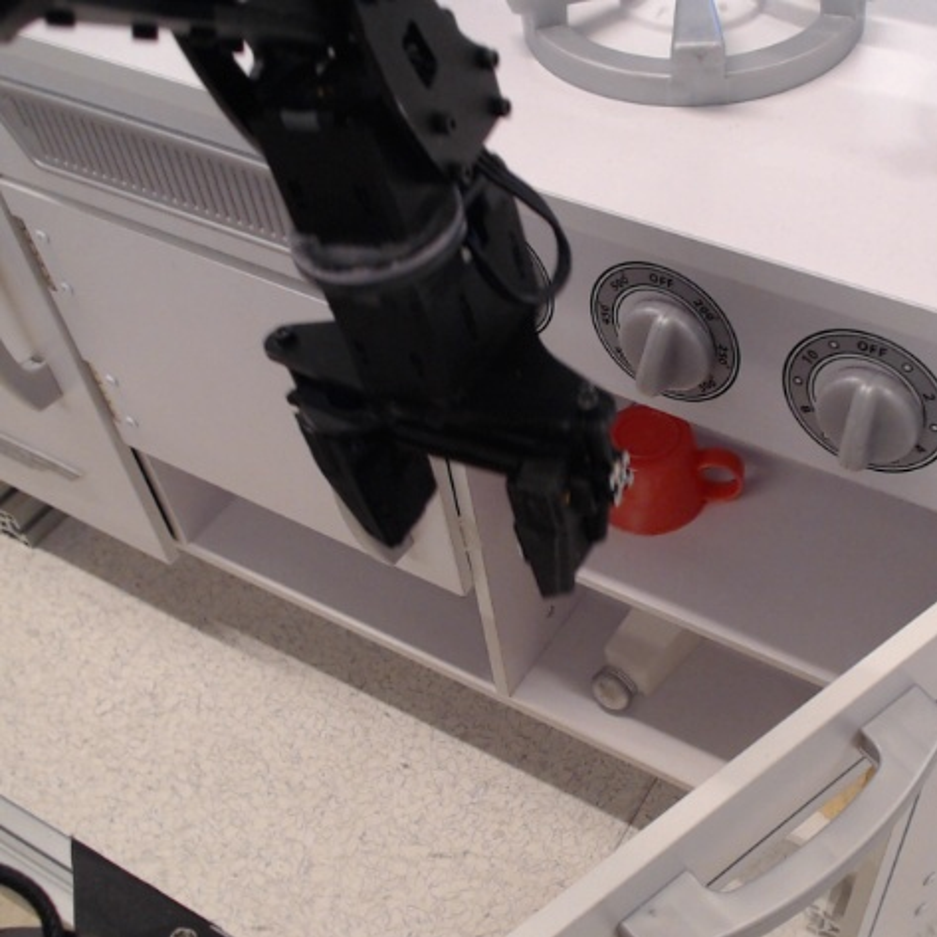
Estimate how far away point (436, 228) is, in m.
0.263
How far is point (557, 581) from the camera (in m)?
0.321
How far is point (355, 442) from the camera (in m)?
0.320
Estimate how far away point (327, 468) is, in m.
0.328
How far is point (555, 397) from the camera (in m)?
0.288
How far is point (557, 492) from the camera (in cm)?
29.2
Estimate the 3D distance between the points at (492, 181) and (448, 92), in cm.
3.6
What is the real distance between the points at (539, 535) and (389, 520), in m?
0.061
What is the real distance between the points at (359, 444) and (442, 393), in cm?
4.7
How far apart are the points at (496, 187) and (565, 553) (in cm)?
9.3
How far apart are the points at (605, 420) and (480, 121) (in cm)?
7.2
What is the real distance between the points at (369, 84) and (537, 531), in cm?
11.6
